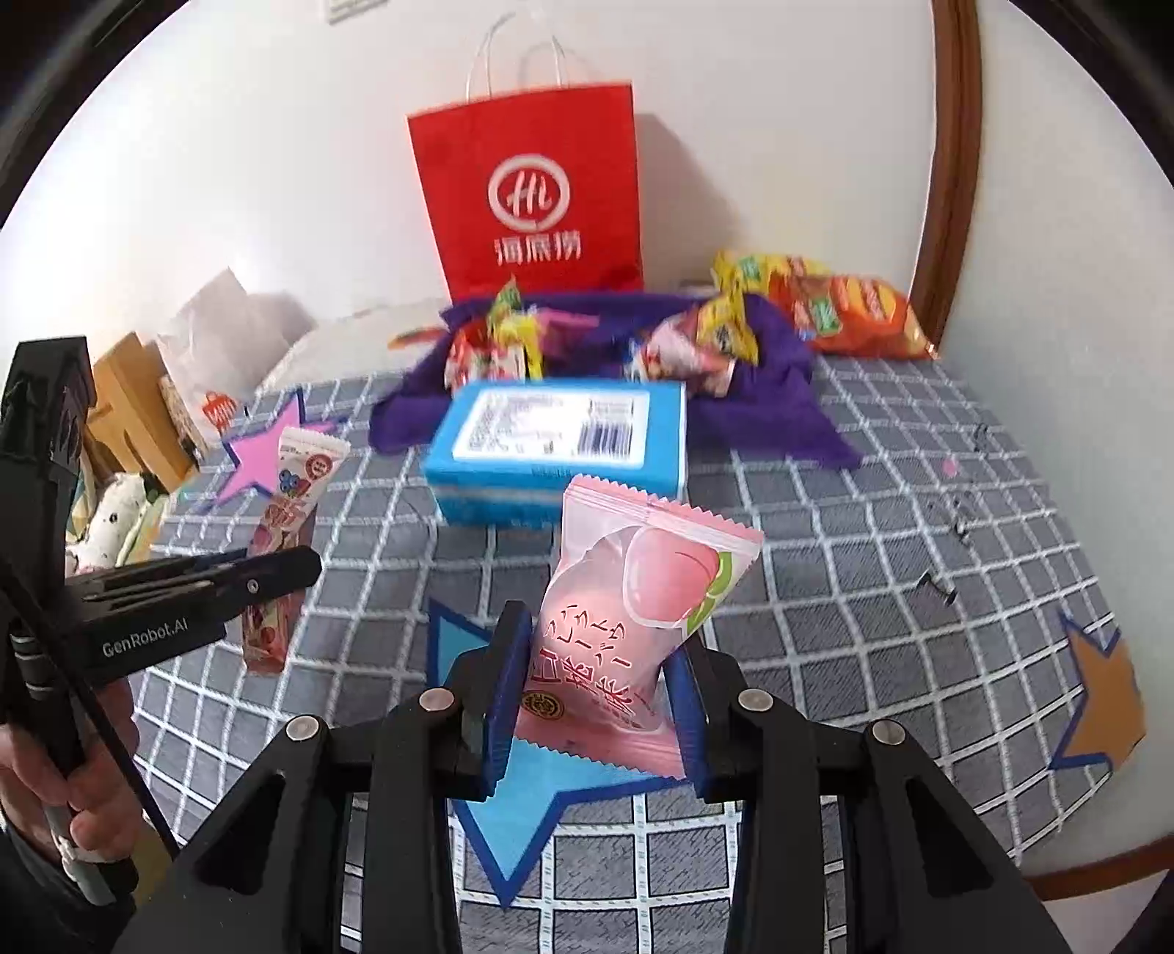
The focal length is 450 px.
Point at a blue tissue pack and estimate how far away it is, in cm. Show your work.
Position in the image: (503, 459)
Edge pixels: (427, 454), (684, 449)
Size in the image = √((684 - 427)² + (454 - 449)²) = 257 px
Physical size ≈ 15.5 cm
Depth = focal length · physical size / size in the image = 450 · 15.5 / 257 = 27.1 cm
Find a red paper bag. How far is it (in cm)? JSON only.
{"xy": [532, 194], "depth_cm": 38.1}
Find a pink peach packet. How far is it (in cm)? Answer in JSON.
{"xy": [646, 568], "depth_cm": 10.4}
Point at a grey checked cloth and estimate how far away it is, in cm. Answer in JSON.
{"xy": [829, 624], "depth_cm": 22.7}
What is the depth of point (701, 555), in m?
0.102
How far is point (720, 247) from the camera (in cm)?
53.5
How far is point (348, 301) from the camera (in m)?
0.571
